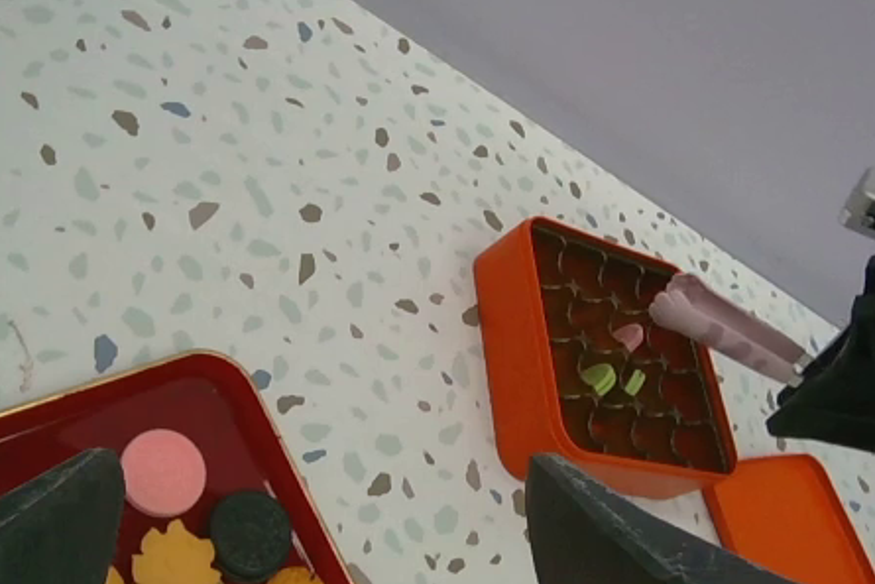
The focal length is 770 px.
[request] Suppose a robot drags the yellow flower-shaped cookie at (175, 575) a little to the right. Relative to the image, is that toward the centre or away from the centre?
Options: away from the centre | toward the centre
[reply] toward the centre
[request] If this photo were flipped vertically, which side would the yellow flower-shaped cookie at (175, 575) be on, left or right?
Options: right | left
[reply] left
